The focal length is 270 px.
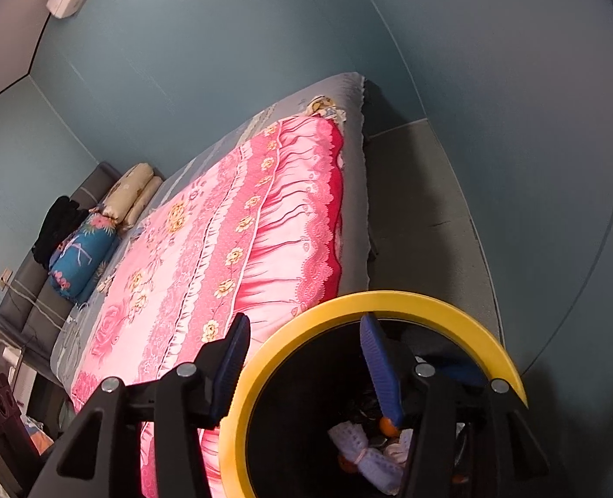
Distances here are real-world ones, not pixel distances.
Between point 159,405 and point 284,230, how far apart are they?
1.486 ft

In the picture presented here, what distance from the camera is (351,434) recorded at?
0.285 metres

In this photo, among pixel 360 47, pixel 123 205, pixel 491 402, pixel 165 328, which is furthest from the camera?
pixel 123 205

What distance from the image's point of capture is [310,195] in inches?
20.92

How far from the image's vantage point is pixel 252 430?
227 millimetres

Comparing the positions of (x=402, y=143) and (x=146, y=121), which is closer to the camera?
(x=402, y=143)

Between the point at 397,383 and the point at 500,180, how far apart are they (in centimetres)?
48.8

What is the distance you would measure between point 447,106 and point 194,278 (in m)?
0.862

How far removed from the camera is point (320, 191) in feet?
1.764

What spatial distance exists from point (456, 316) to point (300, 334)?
148 mm

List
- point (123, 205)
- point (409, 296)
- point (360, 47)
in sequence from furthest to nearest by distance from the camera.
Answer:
1. point (123, 205)
2. point (360, 47)
3. point (409, 296)

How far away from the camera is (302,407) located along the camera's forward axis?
27.0cm

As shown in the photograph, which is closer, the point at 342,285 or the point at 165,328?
the point at 342,285

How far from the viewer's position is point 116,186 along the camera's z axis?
1.759 metres

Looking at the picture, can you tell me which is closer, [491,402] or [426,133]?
[491,402]

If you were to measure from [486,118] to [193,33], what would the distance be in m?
1.686

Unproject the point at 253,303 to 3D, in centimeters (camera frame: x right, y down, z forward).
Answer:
(-8.6, 8.8, 42.4)

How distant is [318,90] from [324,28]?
417mm

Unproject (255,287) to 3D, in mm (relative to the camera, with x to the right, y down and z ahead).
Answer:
(-87, 65, 449)

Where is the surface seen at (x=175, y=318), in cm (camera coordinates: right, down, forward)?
(-29.6, 15.8, 54.2)

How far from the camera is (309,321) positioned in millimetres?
259

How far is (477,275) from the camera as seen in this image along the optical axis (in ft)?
2.296

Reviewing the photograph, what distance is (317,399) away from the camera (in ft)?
0.932
